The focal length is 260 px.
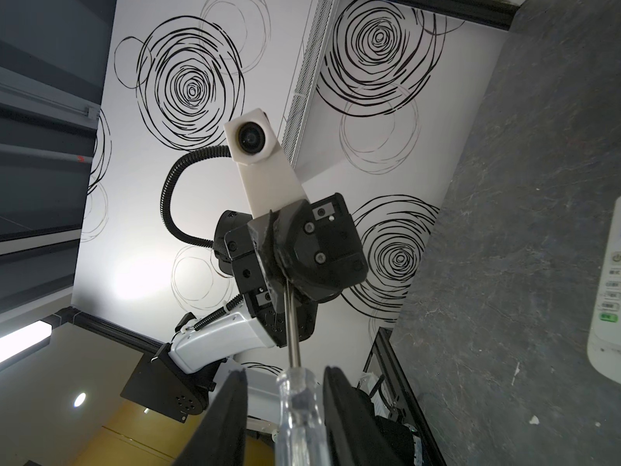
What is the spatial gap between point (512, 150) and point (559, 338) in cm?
27.8

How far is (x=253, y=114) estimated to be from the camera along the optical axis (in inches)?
7.25

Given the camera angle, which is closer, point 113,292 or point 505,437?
point 505,437

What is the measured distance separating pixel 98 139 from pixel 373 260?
0.850 m

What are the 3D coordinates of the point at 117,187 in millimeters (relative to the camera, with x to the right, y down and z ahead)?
(-575, -125, 716)

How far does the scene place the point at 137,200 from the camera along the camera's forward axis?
717 mm

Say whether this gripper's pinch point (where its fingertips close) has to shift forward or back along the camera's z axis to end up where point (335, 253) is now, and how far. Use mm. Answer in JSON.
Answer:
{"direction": "forward", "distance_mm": 105}

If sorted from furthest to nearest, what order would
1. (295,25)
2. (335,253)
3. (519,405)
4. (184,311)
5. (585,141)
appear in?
(184,311), (295,25), (585,141), (519,405), (335,253)

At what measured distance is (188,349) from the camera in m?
0.365

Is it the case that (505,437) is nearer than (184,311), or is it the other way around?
(505,437)

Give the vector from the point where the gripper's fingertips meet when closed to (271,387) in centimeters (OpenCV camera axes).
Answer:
(-5.3, 18.2, 32.1)

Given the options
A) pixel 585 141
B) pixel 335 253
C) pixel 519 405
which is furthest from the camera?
pixel 585 141

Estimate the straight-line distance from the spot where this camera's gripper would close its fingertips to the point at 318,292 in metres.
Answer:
0.077

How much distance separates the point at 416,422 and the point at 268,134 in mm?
487

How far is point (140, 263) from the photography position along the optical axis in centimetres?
74.0

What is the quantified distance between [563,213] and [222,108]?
27.30 inches

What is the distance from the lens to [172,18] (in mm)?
652

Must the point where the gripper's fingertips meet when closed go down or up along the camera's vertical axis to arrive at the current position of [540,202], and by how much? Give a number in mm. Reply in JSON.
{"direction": "up", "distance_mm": 85}

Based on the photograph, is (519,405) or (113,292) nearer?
(519,405)

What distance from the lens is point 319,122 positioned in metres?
0.676

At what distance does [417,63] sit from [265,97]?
0.374 m

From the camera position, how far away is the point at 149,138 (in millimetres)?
692

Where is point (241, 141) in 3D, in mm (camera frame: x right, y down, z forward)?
(-52, -63, 189)

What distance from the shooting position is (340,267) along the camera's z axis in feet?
0.635

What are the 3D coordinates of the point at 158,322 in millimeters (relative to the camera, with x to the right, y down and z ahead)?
(-473, 259, 761)

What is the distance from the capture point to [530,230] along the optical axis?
361 millimetres

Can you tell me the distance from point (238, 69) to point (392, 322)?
74.9 cm
